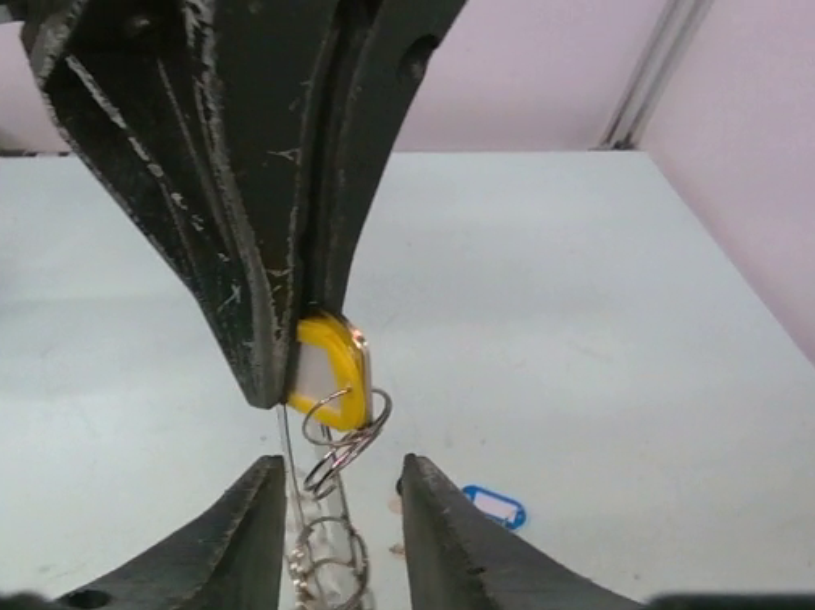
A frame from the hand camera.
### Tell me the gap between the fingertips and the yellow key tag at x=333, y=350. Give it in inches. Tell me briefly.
roughly 1.2 inches

